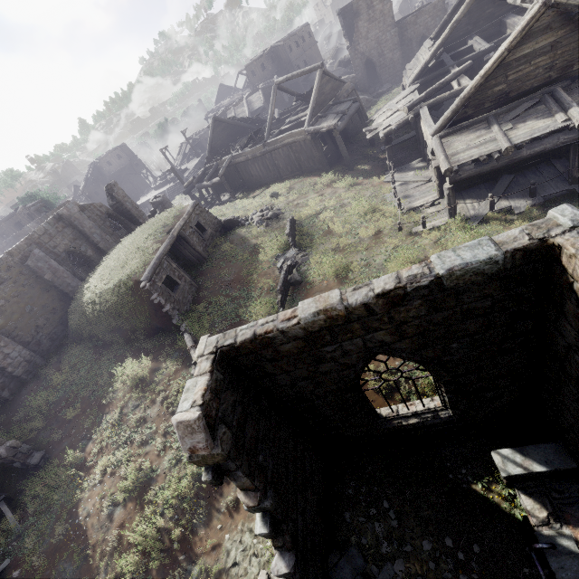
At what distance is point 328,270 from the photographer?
14500mm

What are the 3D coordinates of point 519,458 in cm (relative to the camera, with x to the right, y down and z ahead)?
(457, 335, 575)

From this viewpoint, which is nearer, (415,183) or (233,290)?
(233,290)

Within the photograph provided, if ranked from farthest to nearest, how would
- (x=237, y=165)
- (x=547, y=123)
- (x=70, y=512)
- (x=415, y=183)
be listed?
(x=237, y=165) → (x=415, y=183) → (x=547, y=123) → (x=70, y=512)

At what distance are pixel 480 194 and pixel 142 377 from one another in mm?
18282

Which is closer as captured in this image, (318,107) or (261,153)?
(318,107)

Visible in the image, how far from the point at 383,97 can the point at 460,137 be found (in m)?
28.6

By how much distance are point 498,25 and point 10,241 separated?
5044 cm

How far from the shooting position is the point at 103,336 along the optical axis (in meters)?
15.0

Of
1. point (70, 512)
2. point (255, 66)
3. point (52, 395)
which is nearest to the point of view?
point (70, 512)

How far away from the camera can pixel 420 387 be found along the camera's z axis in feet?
28.4

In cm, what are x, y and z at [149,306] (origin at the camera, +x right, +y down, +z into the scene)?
(-668, 80, 1383)

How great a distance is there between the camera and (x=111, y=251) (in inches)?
707

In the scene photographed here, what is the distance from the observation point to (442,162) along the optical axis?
12883mm

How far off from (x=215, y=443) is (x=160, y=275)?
39.1 ft

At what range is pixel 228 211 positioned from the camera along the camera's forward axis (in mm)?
25328

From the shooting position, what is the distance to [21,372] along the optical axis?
573 inches

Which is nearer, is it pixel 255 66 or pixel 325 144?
pixel 325 144

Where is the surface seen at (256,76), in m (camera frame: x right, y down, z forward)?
(-5.41, -34.89, 47.41)

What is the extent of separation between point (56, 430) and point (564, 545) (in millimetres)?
16262

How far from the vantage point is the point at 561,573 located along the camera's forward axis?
5031 mm

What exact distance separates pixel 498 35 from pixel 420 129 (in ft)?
38.3

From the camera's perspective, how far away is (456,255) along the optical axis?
13.3 ft
